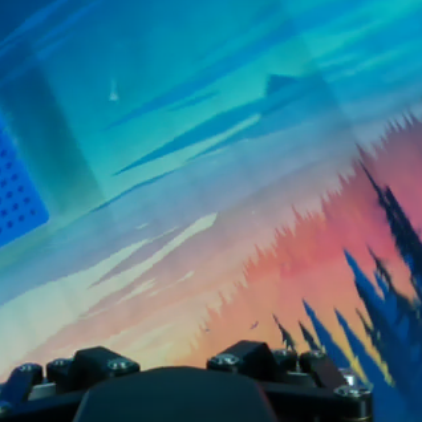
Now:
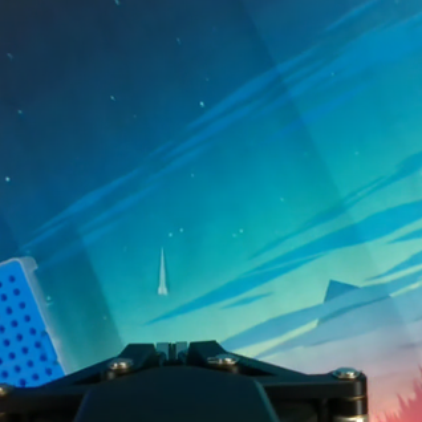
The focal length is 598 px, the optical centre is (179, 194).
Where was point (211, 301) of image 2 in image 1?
[161, 105]
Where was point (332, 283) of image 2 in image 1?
[273, 77]
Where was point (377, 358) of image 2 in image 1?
[317, 142]
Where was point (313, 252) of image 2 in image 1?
[253, 50]
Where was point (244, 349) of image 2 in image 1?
[195, 146]
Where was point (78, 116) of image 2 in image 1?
out of view
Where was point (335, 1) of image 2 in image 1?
out of view
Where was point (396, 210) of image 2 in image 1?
[329, 3]
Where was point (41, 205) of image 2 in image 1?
out of view
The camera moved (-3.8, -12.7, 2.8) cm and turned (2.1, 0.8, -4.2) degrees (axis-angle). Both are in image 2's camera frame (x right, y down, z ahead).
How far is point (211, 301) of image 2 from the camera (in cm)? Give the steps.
Match in image 1: (161, 105)
Lens distortion: small
With the camera's turn undone = (161, 105) rotated by (-2.1, -0.8, 4.2) degrees = (158, 126)
Shift in y = 126 - 301 = -175 px
Pixels from centre = 126 - 194 = -68 px
Depth = (focal length * move down - pixels from centre * move ahead) / shift = (598 * (-12.7) - (-68) * 2.8) / (-175) = (-7594.6 - (-190.4)) / (-175) = -7404.2 / (-175) = 42.3 cm
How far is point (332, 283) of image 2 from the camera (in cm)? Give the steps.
Match in image 1: (273, 77)
Lens distortion: small
With the camera's turn undone = (273, 77) rotated by (-2.1, -0.8, 4.2) degrees = (271, 107)
Shift in y = 107 - 283 = -176 px
Pixels from centre = 107 - 194 = -87 px
Depth = (focal length * move down - pixels from centre * move ahead) / shift = (598 * (-12.7) - (-87) * 2.8) / (-176) = (-7594.6 - (-243.6)) / (-176) = -7351 / (-176) = 41.8 cm
